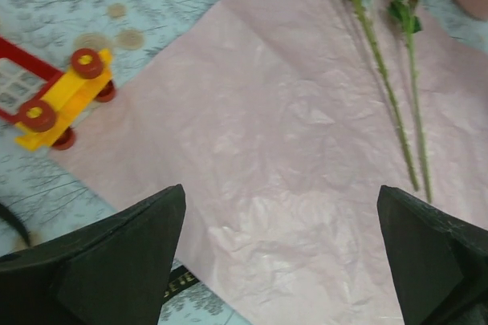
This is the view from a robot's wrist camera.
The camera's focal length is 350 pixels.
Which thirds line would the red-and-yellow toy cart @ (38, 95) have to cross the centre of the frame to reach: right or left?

right

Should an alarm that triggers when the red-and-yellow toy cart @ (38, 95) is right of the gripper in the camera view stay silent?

yes

